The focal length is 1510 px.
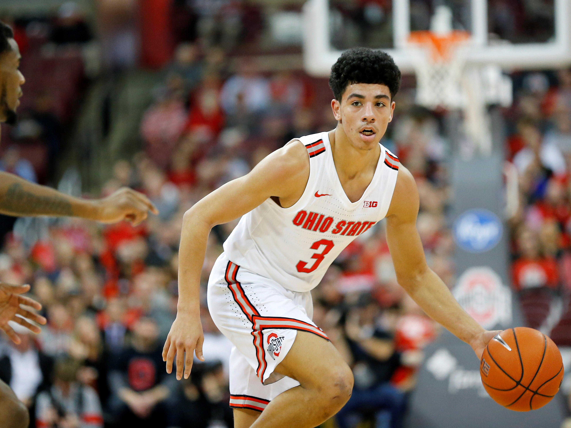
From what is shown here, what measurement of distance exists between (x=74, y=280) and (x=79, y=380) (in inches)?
177

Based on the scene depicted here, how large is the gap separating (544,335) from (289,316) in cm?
137

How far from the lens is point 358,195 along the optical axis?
782 cm

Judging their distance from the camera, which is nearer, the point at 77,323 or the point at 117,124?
the point at 77,323

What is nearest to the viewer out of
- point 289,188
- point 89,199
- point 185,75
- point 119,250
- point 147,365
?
point 289,188

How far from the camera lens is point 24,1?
35.7 m

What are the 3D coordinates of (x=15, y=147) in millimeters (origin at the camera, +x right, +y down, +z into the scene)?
(-4988, -1239, 27949)

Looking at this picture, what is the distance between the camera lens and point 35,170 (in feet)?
89.8

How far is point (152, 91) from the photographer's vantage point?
1266 inches

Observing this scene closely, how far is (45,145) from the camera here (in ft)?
93.1

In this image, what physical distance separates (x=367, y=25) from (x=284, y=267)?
57.2ft

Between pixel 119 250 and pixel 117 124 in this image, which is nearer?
pixel 119 250

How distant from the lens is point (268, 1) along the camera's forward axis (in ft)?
115

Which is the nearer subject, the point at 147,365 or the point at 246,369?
the point at 246,369

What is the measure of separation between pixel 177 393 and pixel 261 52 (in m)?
18.2

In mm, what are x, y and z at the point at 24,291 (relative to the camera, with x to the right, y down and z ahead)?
(-1440, 425, 8333)

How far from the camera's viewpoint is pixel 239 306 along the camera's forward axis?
25.2 feet

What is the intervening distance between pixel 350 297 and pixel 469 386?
9.11 feet

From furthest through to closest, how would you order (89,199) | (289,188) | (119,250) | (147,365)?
(119,250)
(147,365)
(89,199)
(289,188)

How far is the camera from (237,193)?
7115 mm

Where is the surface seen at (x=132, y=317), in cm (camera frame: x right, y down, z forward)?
(-189, 127, 1856)

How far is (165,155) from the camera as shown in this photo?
89.7ft

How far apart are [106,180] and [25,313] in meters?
21.0
